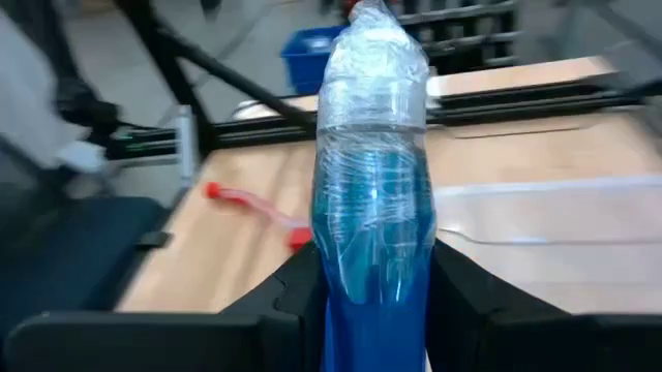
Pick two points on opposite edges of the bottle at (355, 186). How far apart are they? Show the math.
Real span ≈ 2.9 cm
Opposite edges: (313, 186), (429, 186)
Span in the image = 429 - 313 = 116 px
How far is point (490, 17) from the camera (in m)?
1.81
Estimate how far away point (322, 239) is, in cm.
8.1
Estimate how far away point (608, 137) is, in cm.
48.1
